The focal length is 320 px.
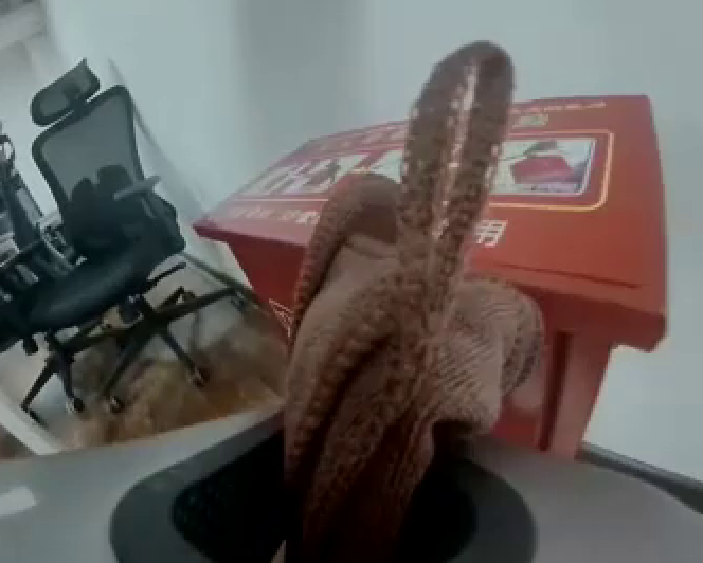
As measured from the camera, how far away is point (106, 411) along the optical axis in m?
0.89

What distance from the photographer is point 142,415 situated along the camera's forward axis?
0.85m

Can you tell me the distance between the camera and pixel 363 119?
1.056ft

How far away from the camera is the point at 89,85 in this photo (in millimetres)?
794

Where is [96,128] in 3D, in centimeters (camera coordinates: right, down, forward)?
(-88.2, -52.5, 85.0)

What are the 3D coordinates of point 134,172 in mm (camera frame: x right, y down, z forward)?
(-738, -366, 920)

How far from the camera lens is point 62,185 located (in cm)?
87.6

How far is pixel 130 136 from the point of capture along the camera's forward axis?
2.911 ft

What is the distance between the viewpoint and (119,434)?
803 millimetres

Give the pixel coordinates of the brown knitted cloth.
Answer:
(390,299)

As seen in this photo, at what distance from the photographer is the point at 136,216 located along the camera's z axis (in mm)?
952
